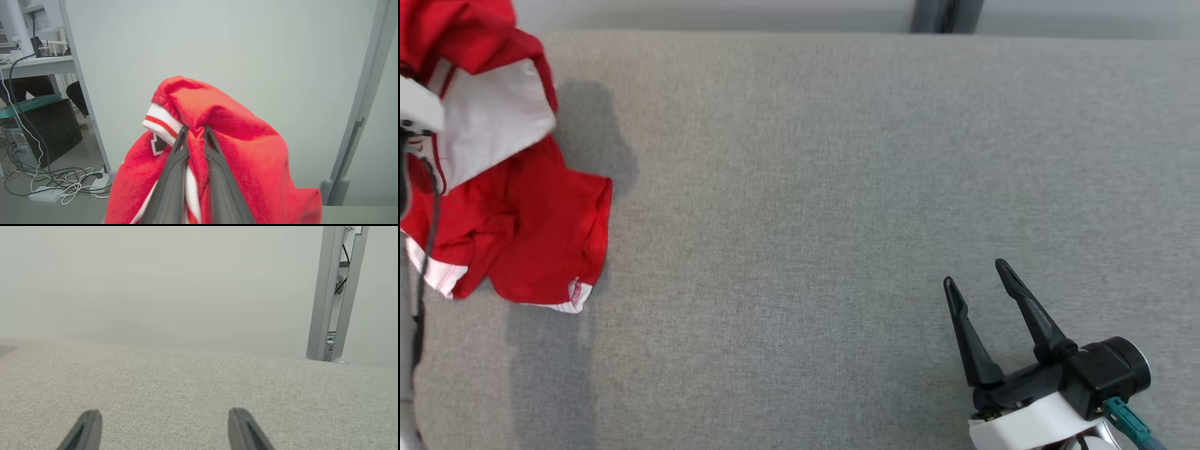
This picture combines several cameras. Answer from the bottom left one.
Question: How far is the surface at (296, 445) from where the picture was taken in centimetres? No need to be exact.
Answer: 23 cm.

Question: closer to camera: the grey post @ (342, 244) or the surface at (149, 268)?
Answer: The grey post @ (342, 244).

Question: i need the depth for the surface at (72, 380)
Give it in centimetres. No need to be exact.
Answer: 34 cm.

Question: Can you tell if the surface at (345, 243) is more than 20 cm away from the camera? Yes or no?
Answer: Yes.

